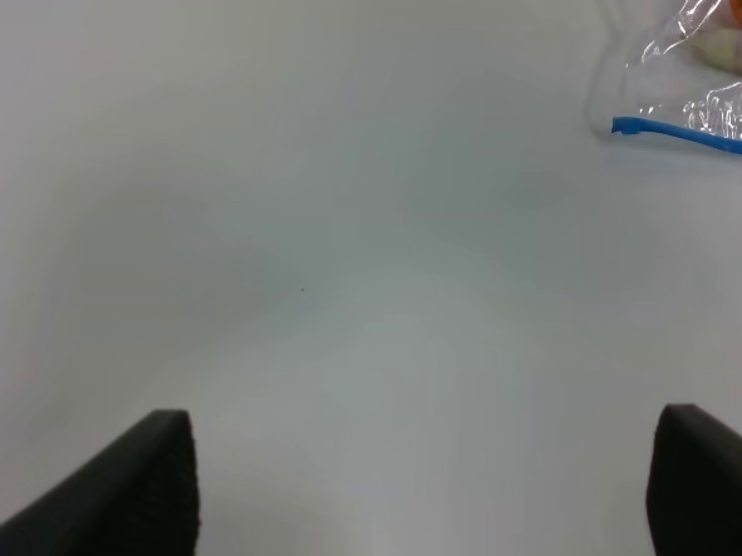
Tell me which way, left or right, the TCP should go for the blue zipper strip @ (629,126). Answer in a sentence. With respect to the fingers, the blue zipper strip @ (629,126) is located on the right.
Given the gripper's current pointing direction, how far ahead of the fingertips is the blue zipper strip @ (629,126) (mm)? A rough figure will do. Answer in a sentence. Only counting the approach direction, the blue zipper strip @ (629,126) is forward of the fingertip plane by 392 millimeters.
